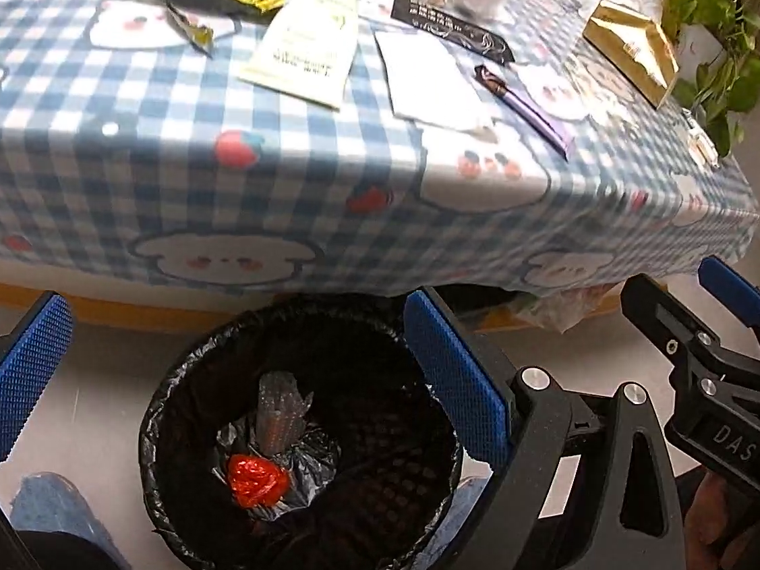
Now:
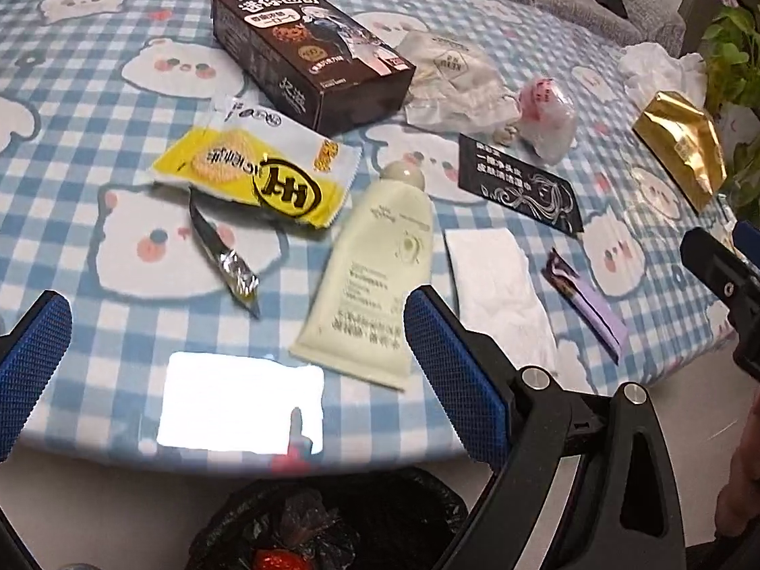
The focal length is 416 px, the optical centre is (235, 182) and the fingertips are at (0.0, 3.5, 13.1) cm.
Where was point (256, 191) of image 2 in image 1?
out of view
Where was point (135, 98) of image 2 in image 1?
out of view
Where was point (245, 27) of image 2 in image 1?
out of view
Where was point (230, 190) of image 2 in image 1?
out of view
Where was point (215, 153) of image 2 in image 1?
out of view
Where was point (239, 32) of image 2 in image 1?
out of view
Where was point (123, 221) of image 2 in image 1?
[114, 14]
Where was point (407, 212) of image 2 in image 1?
out of view
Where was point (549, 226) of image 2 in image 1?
[480, 55]
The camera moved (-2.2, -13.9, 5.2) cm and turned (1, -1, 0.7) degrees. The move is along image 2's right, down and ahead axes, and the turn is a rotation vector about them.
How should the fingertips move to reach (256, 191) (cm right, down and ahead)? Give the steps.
Match in image 1: out of view, so can't triangulate
Estimated depth ≈ 22.4 cm
Right of the camera = (x - centre x) × depth / focal length = (256 - 235) × 22.4 / 416 = 1.1 cm
Down from the camera = (y - centre y) × depth / focal length = (191 - 182) × 22.4 / 416 = 0.5 cm
From the fingertips = (right, down, depth) - fingertips = (1.1, 0.5, 22.4) - (0.0, 3.5, 13.1) = (1.1, -3.0, 9.3) cm
Between the fingers? no
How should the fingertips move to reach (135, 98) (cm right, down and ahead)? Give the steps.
Match in image 1: out of view, so can't triangulate
Estimated depth ≈ 29.8 cm
Right of the camera ≈ -7.4 cm
Down from the camera ≈ -6.3 cm
From the fingertips = (right, down, depth) - fingertips = (-7.4, -6.3, 29.8) - (0.0, 3.5, 13.1) = (-7.4, -9.8, 16.7) cm
Between the fingers? no
